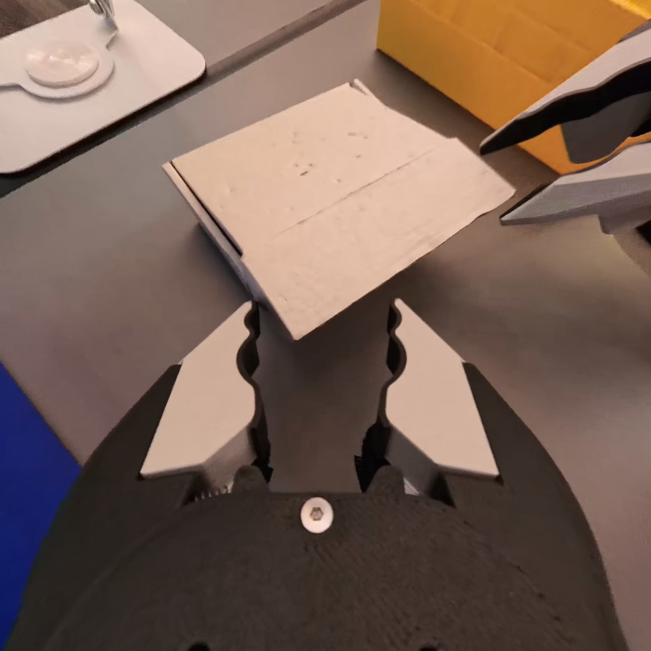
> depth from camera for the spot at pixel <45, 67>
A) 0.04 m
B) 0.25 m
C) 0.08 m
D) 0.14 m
B) 0.25 m
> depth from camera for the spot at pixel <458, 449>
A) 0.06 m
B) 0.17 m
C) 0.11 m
A) 0.06 m
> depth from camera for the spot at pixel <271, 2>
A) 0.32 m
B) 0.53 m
A) 0.32 m
